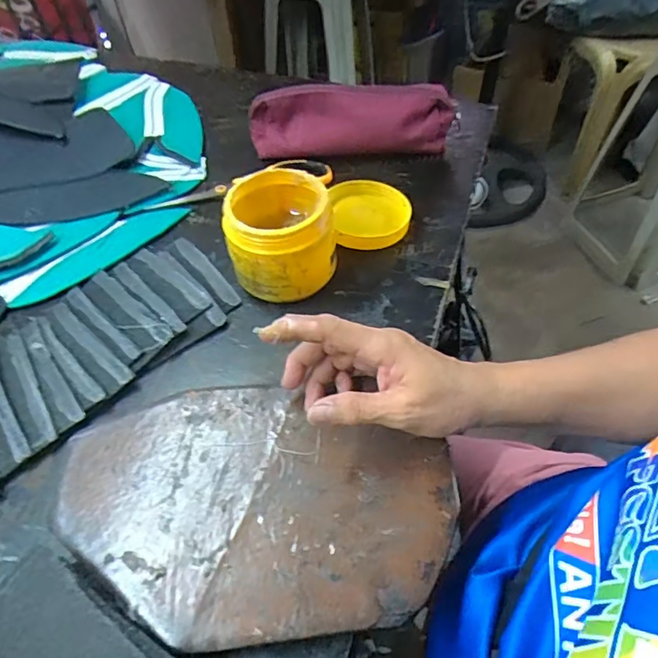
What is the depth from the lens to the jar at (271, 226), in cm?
47.7
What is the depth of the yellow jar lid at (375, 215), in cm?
53.9
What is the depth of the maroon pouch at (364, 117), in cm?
61.1
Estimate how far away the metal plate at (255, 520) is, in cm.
34.8
